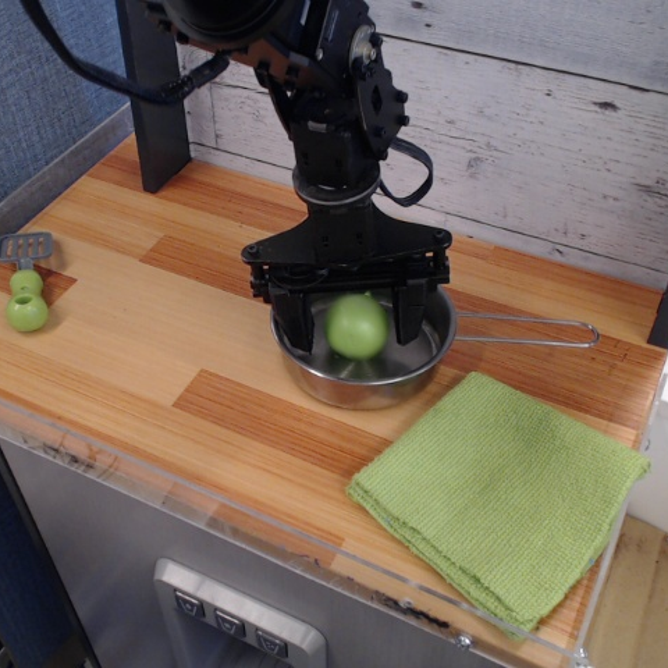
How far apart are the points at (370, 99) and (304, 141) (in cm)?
3.7
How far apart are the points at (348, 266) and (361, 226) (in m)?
0.024
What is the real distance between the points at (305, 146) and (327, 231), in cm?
4.6
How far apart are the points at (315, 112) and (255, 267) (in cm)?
9.5
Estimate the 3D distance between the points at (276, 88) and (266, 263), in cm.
9.4
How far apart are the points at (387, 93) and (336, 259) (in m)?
0.087
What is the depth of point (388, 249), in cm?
40.9
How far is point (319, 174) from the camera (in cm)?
37.0
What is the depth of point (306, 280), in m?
0.427
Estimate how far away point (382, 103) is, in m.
0.351
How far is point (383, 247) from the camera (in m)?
0.411
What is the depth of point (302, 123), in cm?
35.1
